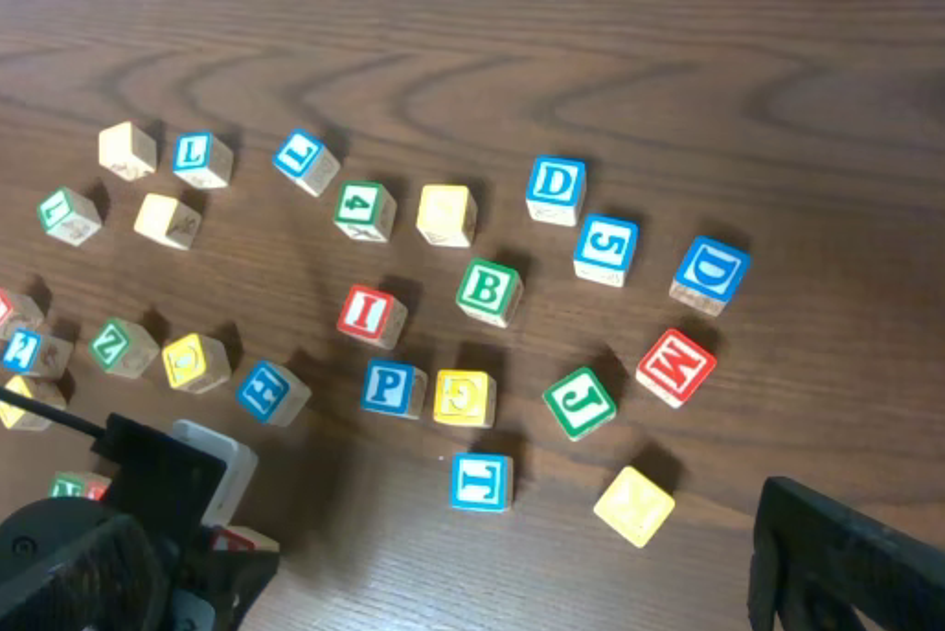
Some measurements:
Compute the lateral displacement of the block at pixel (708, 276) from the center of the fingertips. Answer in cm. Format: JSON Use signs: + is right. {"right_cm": 14.8}
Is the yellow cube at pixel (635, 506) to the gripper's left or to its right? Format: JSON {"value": "right"}
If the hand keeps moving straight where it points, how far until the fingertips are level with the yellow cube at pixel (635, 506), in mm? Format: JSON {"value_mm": 169}
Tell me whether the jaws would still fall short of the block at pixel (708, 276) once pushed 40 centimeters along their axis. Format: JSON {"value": false}
